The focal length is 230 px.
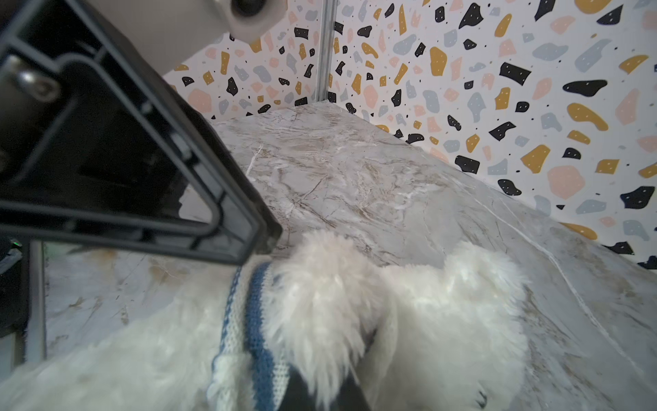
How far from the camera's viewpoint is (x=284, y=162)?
19.36 inches

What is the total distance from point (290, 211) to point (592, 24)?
567 millimetres

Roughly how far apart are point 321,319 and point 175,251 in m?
0.048

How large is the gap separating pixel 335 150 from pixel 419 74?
29.1 cm

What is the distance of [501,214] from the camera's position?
1.471 ft

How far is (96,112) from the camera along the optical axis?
7.2cm

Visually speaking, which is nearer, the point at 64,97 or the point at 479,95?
the point at 64,97

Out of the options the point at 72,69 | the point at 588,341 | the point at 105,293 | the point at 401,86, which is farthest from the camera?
the point at 401,86

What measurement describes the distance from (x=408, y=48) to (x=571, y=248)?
1.725 ft

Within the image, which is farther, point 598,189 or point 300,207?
point 598,189

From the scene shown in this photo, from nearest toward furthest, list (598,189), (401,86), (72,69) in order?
(72,69), (598,189), (401,86)

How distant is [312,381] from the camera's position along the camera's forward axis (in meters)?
0.065

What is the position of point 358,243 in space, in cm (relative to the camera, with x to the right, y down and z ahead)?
(5.3, 5.9, 35.2)

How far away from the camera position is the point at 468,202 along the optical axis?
0.466 m

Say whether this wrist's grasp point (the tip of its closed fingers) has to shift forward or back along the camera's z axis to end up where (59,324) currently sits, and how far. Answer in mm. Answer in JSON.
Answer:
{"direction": "forward", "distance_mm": 139}

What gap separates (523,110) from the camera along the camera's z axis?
1.540ft

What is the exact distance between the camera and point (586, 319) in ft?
1.001

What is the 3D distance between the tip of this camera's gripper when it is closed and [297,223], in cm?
28.0

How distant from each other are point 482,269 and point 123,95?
0.625 feet

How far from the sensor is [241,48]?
2.006 ft

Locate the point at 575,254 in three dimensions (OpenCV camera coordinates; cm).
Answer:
(42.7, 8.2, 39.2)

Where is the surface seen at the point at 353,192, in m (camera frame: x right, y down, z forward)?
(0.059, -0.017, 0.445)

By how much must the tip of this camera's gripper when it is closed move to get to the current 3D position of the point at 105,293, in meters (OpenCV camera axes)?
(-0.244, 0.045, 0.166)

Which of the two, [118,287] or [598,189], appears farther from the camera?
[598,189]

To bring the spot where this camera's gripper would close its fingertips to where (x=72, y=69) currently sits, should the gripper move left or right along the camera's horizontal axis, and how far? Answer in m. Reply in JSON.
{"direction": "left", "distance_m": 0.066}

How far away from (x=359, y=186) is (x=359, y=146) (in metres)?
0.162

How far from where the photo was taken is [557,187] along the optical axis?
46.8 cm
